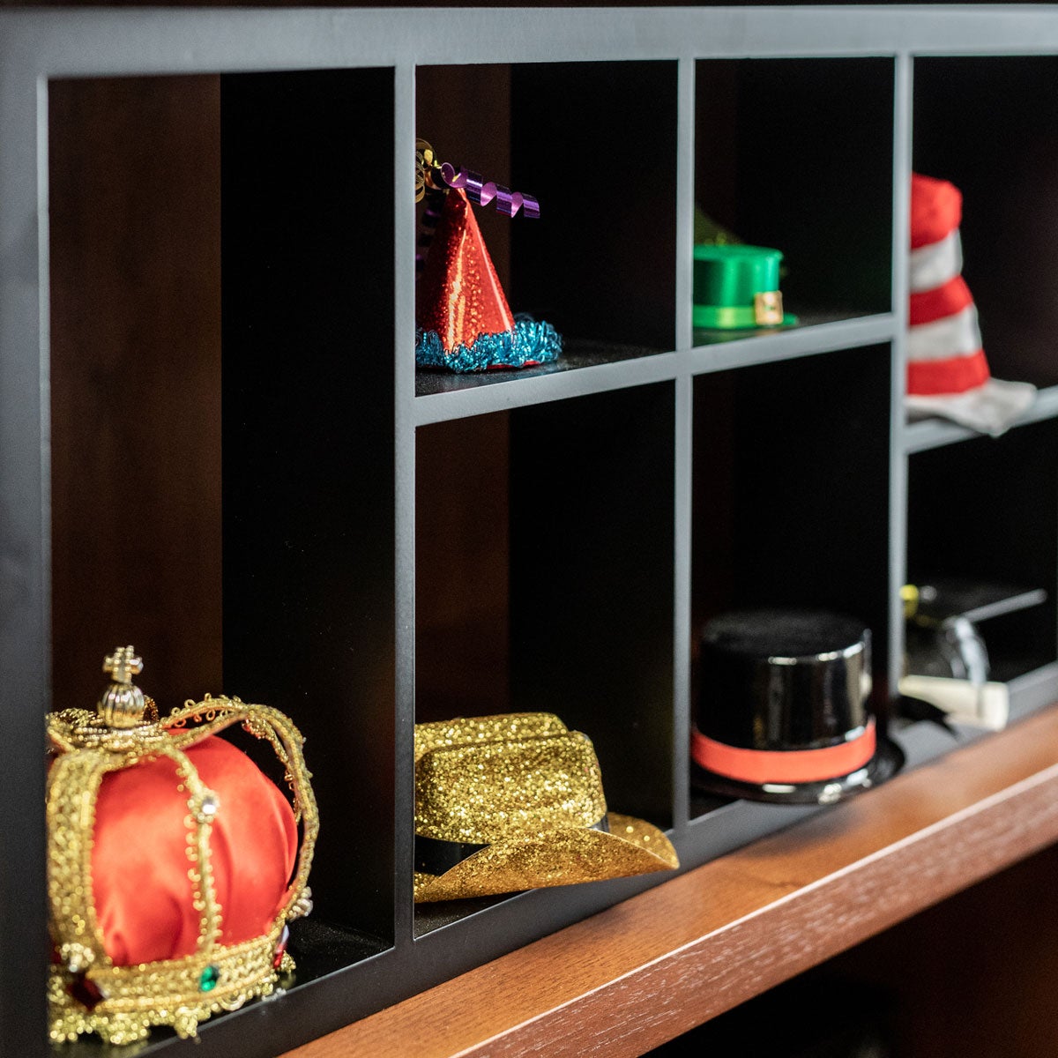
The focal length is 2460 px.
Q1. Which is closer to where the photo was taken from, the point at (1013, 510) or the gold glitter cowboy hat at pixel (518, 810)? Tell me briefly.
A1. It looks like the gold glitter cowboy hat at pixel (518, 810) is nearer.

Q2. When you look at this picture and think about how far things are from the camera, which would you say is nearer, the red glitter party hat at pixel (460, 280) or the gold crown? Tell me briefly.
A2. That would be the gold crown.

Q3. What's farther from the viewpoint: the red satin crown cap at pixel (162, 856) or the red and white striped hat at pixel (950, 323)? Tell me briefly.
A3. It's the red and white striped hat.

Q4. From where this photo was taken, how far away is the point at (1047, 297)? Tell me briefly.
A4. Roughly 1.271 metres from the viewpoint.

